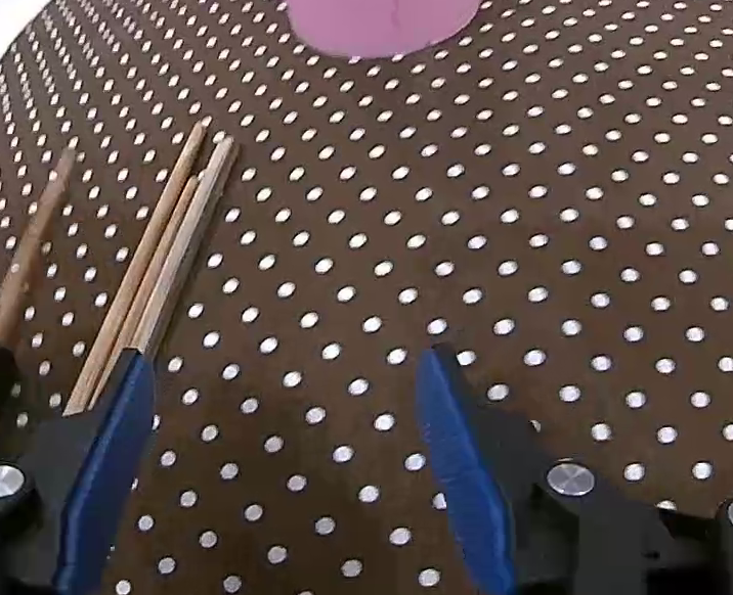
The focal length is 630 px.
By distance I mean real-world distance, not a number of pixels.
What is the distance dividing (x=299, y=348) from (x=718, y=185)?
126 millimetres

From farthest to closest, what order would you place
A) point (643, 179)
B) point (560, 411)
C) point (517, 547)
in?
point (643, 179)
point (560, 411)
point (517, 547)

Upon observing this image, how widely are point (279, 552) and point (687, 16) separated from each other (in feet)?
0.751

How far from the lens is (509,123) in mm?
188

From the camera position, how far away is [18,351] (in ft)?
0.548

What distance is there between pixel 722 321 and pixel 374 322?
3.47 inches

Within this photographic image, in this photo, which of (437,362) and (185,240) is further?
(185,240)

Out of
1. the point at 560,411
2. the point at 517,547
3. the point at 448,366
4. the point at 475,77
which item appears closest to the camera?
the point at 517,547

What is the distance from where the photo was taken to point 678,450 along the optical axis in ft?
0.407

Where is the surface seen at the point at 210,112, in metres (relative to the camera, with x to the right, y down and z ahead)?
(-0.056, -0.066, 0.215)

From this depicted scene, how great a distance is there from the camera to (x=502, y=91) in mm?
198

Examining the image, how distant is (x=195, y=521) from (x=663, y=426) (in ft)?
0.346

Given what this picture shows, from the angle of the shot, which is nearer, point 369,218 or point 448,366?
point 448,366

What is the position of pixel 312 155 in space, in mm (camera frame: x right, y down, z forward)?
(-17, -44, 194)

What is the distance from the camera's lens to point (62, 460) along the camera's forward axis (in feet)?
0.267

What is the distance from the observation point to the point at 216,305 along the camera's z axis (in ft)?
0.550

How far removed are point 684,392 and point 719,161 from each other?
77 mm

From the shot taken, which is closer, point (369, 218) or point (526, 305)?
point (526, 305)

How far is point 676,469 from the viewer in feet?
0.400

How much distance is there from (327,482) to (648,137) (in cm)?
13.5

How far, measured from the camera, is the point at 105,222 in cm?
19.2

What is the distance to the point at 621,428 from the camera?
130 mm

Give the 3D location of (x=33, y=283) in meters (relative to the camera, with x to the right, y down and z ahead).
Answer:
(-0.105, -0.002, 0.182)
